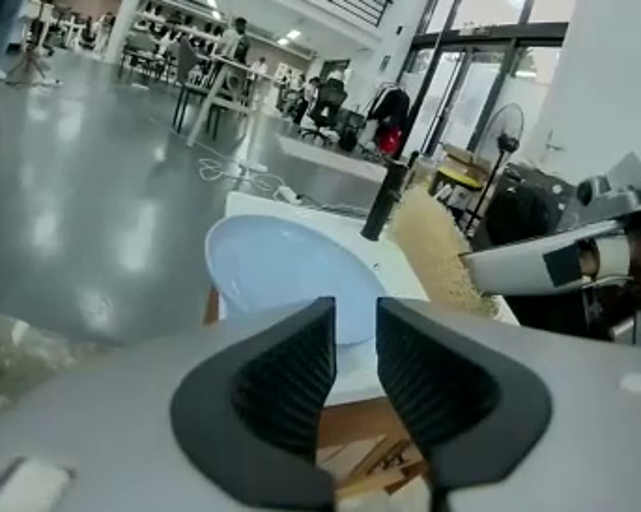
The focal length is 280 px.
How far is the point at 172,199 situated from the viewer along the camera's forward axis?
4.313ft

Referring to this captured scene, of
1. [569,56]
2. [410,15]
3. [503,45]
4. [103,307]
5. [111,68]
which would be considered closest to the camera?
[103,307]

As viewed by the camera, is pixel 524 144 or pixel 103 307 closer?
pixel 103 307

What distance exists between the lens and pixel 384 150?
4.28 m

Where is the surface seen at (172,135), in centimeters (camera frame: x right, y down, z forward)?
(-119.6, -87.8, 198.7)

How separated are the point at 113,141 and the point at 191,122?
1.01 meters

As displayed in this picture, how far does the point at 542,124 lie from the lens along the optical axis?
1.97 meters

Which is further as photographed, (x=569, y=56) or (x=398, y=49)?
(x=398, y=49)

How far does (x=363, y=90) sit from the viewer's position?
4.75 m

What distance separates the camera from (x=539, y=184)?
5.069ft

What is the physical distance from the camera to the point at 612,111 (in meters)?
1.38

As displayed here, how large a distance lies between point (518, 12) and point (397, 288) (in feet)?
13.78

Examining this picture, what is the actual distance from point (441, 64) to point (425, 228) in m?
4.81

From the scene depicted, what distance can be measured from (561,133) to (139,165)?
3259mm

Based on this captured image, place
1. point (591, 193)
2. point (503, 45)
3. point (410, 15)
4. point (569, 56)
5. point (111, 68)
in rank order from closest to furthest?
1. point (591, 193)
2. point (569, 56)
3. point (503, 45)
4. point (111, 68)
5. point (410, 15)

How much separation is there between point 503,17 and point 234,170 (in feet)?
12.98

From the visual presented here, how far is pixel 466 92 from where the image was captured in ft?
10.30

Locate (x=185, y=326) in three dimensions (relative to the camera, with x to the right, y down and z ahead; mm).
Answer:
(-371, 208, 794)

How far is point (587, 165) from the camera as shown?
1653 millimetres

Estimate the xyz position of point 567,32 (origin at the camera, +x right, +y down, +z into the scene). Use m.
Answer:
(2.409, -1.978, 1.533)

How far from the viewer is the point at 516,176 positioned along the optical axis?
5.601 feet

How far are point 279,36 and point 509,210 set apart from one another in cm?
529.9

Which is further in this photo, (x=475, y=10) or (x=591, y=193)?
(x=475, y=10)
